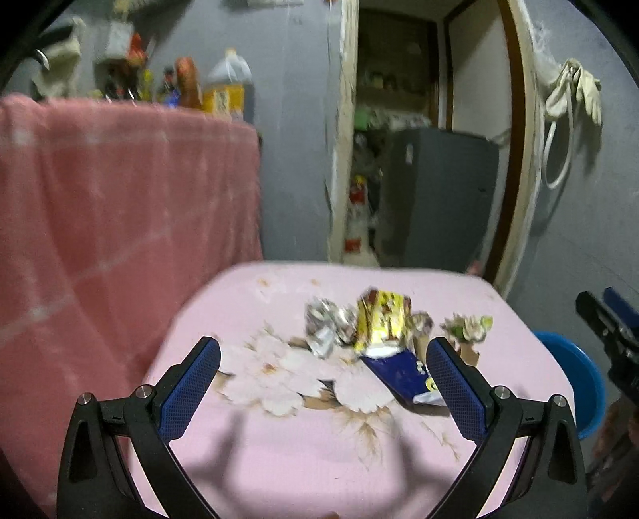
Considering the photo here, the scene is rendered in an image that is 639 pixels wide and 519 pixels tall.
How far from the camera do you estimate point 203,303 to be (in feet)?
0.894

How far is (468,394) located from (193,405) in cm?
10.2

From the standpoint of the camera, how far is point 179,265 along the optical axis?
0.283 metres

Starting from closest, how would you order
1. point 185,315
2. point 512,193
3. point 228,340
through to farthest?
point 228,340 → point 185,315 → point 512,193

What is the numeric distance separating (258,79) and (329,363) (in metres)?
0.707

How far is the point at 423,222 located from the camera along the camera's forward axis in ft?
3.508

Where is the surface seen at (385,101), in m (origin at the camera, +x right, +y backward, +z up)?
(0.510, -1.559, 1.332)

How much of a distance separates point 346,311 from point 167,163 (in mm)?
259

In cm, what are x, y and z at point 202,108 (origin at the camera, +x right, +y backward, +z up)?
(-30.0, -46.7, 40.6)

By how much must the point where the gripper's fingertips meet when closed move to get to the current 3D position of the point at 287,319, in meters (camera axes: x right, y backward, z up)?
(-0.036, -0.129, -0.020)

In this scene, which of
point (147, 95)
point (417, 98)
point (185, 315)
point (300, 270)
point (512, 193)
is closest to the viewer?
point (185, 315)

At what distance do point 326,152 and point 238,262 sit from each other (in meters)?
0.384

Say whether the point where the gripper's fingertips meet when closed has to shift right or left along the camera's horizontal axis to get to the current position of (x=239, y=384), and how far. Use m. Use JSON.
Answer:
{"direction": "left", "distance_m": 0.064}

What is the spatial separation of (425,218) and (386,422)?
42.38 inches

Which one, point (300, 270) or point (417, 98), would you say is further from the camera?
point (417, 98)

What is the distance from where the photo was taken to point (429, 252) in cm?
114.3

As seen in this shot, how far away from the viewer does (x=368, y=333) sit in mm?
217

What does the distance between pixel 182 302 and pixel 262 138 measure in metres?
0.507

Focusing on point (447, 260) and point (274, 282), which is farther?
point (447, 260)

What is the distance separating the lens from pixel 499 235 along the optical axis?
81.4cm

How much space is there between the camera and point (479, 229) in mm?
1086

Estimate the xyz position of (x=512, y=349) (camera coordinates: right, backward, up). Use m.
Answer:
(0.222, -0.207, -0.093)

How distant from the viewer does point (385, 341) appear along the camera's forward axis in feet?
0.697

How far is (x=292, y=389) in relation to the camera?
172 millimetres

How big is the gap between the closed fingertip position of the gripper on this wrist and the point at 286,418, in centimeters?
7.6

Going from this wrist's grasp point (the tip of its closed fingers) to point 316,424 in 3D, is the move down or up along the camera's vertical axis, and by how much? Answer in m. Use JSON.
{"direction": "down", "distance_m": 0.073}

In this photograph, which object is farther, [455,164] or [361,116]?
[361,116]
